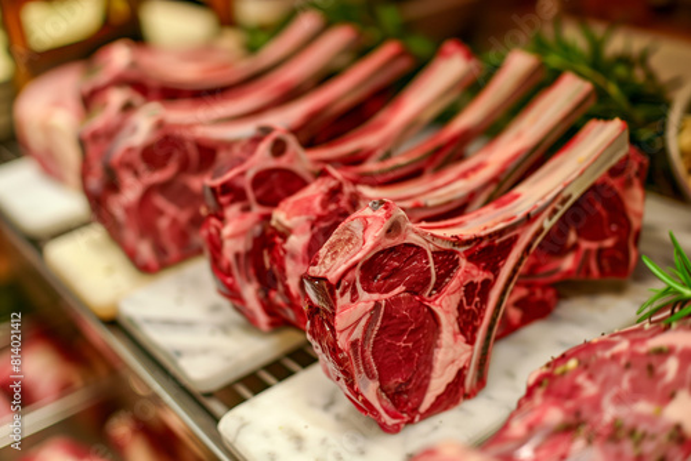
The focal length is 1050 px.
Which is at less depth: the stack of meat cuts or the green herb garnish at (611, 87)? The stack of meat cuts.
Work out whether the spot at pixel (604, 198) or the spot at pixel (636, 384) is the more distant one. The spot at pixel (604, 198).
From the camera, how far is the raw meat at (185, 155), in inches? Approximately 29.6 inches.
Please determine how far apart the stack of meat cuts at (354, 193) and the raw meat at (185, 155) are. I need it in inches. Approximately 6.8 inches.
